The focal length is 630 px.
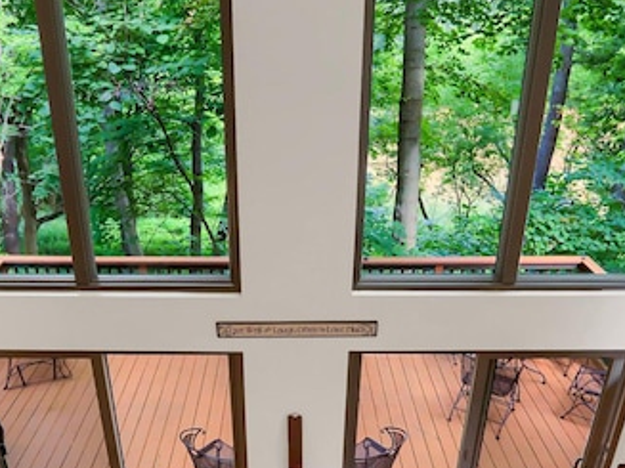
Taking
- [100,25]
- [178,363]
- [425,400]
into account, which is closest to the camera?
[100,25]

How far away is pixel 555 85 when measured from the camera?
11.7ft

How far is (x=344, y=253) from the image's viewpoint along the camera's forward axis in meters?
3.62

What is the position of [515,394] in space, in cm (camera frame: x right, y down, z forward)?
(187, 149, 590)

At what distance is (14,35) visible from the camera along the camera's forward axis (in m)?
3.36

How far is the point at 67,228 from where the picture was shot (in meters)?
3.66

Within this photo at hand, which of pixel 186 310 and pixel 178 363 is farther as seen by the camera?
pixel 178 363

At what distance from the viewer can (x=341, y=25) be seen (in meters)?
3.16

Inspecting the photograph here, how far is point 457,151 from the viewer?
12.2 feet

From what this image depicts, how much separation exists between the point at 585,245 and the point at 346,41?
1.93 meters

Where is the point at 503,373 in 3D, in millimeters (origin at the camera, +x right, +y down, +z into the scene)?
(1720, 1271, 5772)

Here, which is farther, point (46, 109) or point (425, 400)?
point (425, 400)

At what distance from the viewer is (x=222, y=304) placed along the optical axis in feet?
12.3

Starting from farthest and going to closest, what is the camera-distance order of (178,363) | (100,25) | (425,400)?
1. (425,400)
2. (178,363)
3. (100,25)

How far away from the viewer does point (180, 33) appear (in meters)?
3.40

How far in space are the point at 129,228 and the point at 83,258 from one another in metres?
0.32

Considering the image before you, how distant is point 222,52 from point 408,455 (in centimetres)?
404

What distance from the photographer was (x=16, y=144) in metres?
3.57

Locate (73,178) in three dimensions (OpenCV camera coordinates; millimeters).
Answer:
(-1368, -313, 3559)

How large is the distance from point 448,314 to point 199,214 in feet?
5.25

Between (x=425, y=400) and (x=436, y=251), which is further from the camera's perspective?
(x=425, y=400)

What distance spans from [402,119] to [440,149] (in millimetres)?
299

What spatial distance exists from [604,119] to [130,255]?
9.37 ft
